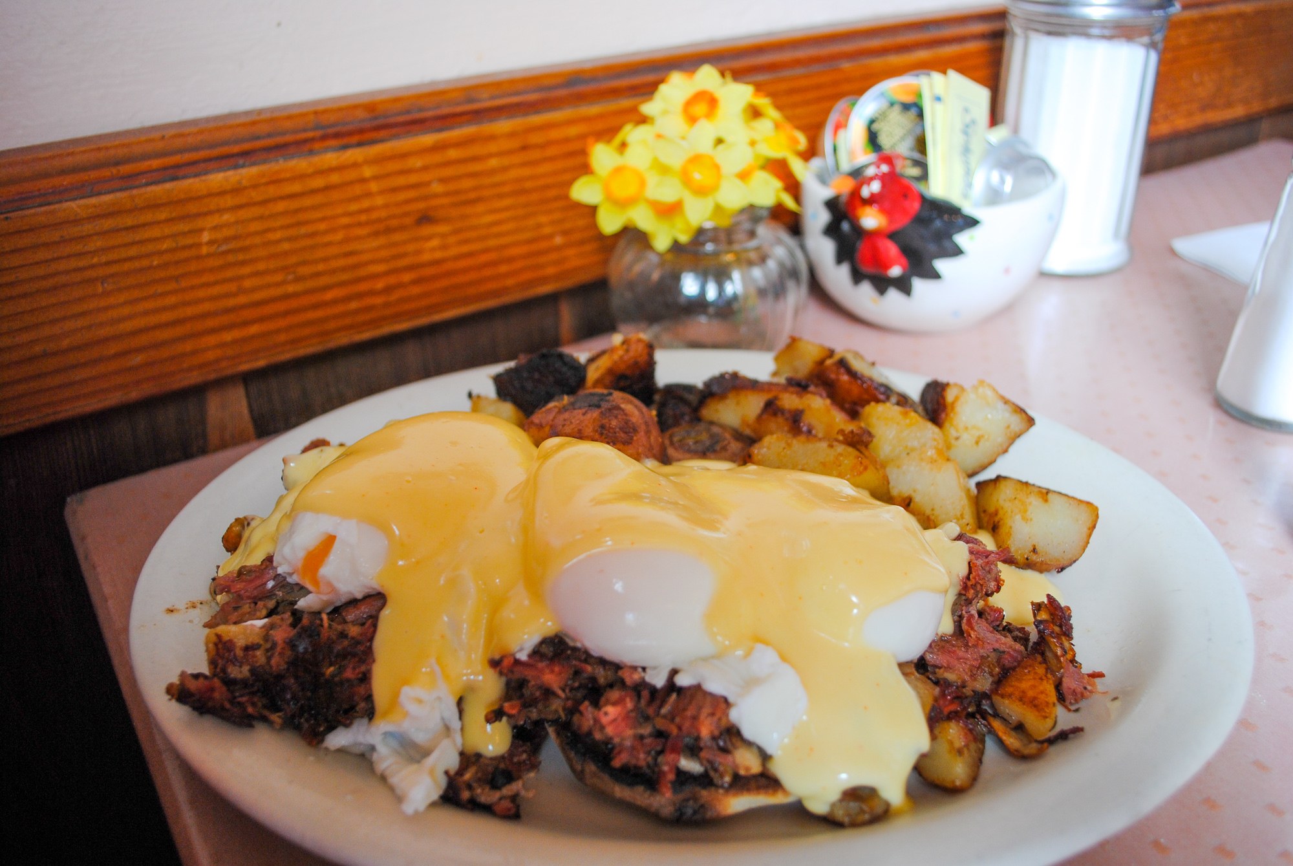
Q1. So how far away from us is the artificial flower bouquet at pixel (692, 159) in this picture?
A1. 0.416 metres

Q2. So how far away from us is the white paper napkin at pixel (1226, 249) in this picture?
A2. 0.544 metres

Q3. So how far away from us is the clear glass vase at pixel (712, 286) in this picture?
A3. 0.451 metres

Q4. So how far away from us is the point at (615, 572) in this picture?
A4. 0.264 metres

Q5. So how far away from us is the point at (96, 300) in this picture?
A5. 0.374 metres

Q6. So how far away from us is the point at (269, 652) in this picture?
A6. 0.276 metres

